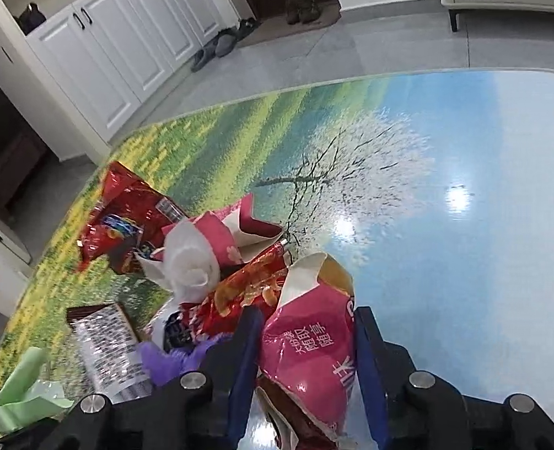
1. At which pixel can you see a pink snack bag, and how far away, in mm?
(312, 343), 100 mm
2. whats closer to the camera the spot at (171, 275) or the spot at (66, 167)
Going with the spot at (171, 275).
